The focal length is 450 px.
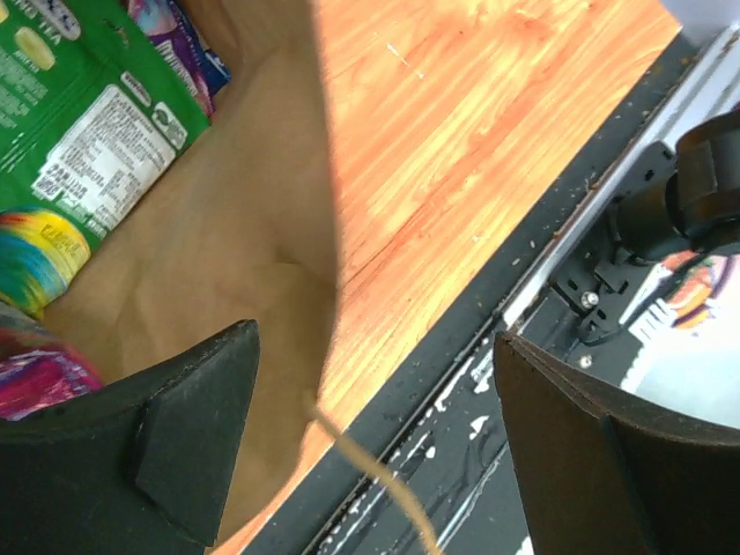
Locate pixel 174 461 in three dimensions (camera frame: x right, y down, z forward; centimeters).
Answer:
(-4.1, 3.6, 8.9)

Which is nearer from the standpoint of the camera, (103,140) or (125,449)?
(125,449)

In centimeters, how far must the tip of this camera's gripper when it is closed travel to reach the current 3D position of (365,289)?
18.5

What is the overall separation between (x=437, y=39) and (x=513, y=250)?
19.7cm

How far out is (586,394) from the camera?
0.091m

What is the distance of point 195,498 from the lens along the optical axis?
100 mm

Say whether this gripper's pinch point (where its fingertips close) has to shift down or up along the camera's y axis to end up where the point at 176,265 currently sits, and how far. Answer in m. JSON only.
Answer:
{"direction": "up", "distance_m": 0.028}

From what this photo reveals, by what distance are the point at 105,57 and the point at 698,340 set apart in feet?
1.654

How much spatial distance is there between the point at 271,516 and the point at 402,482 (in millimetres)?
90

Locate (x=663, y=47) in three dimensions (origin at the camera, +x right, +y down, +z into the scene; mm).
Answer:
(303, -248, 472)

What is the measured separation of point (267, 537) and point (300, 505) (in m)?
0.026

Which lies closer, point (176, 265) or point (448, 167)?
point (176, 265)

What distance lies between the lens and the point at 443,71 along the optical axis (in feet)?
1.280

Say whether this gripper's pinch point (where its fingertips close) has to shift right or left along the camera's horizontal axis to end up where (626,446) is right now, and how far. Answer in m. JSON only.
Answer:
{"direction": "right", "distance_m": 0.040}

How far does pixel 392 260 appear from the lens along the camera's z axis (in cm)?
34.4

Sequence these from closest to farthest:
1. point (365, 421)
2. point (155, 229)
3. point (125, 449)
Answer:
1. point (125, 449)
2. point (155, 229)
3. point (365, 421)

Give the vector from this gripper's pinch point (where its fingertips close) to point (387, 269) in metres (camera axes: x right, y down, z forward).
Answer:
(0.009, -0.027, 0.192)

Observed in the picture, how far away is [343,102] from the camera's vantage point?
1.175 ft

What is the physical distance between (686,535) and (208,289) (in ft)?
0.789

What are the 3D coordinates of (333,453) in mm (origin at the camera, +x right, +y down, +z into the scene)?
(-30, 116, 305)

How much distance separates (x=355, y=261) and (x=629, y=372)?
0.826 feet

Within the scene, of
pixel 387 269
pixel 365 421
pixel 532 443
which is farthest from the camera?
pixel 387 269

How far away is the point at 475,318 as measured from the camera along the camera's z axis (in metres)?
0.355

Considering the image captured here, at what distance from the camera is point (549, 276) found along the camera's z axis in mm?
378

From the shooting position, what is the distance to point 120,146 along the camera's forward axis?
261 millimetres

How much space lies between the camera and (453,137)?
38.0 cm

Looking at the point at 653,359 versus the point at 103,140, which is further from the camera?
the point at 653,359
